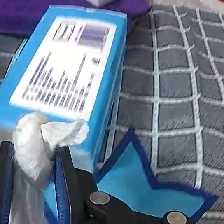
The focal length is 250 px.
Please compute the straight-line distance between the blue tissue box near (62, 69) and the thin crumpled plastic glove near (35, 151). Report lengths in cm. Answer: Best guess: 11.3 cm.
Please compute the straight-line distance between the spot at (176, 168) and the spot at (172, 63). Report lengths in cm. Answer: Best guess: 12.8 cm.
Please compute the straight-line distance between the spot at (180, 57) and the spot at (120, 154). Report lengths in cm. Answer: Best guess: 14.3 cm.
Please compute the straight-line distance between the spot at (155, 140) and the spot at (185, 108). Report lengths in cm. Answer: Best guess: 4.6 cm.
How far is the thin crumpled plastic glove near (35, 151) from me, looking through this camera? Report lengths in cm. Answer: The thin crumpled plastic glove near (35, 151) sits about 10.5 cm away.
